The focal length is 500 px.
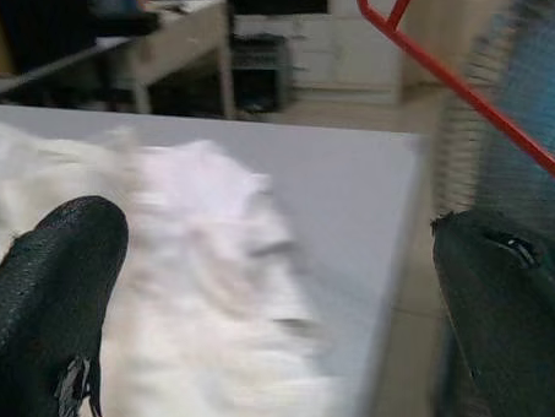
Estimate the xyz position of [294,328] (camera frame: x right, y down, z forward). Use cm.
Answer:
(1.0, 7.0, 29.8)

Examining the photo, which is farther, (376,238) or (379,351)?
(376,238)

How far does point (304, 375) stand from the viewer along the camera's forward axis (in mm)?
252

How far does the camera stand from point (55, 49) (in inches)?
36.30

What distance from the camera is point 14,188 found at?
0.961 feet

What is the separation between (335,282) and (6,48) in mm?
773

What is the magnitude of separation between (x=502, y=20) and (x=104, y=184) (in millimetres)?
367

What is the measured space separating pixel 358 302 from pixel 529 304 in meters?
0.257

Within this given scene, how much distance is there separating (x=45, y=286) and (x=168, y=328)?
0.725 ft

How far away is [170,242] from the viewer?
316mm

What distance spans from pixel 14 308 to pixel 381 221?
364mm

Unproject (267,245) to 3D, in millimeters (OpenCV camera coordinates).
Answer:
(-7, 26, 347)

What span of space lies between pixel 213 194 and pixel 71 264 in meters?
0.309

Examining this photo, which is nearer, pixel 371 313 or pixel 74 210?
pixel 74 210

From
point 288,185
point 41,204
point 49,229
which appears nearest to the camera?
point 49,229

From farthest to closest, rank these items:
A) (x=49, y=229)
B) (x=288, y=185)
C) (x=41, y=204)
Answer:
1. (x=288, y=185)
2. (x=41, y=204)
3. (x=49, y=229)

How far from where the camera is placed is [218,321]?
0.283 m

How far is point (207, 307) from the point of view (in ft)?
0.953

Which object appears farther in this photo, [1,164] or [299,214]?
[299,214]

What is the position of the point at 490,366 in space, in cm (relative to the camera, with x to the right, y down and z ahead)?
(3.3, 2.5, 8.2)

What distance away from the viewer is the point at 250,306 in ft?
0.972

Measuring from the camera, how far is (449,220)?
0.100 meters

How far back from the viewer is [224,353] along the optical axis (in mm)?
265
